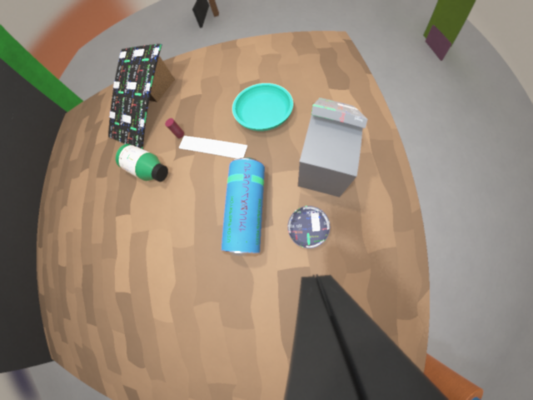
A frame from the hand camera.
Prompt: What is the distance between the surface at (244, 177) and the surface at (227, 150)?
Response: 96mm.

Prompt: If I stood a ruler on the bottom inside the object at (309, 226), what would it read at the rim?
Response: 8mm.

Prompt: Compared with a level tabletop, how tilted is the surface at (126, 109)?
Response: 35°.

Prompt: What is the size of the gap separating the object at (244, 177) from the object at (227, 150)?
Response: 19mm.

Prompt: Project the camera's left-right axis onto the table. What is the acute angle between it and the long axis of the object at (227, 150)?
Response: 16°.

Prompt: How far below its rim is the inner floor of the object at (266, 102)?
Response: 19mm.

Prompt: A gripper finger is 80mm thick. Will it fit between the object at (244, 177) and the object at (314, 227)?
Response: Nope.

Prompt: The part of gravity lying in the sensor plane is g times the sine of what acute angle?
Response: 16°.

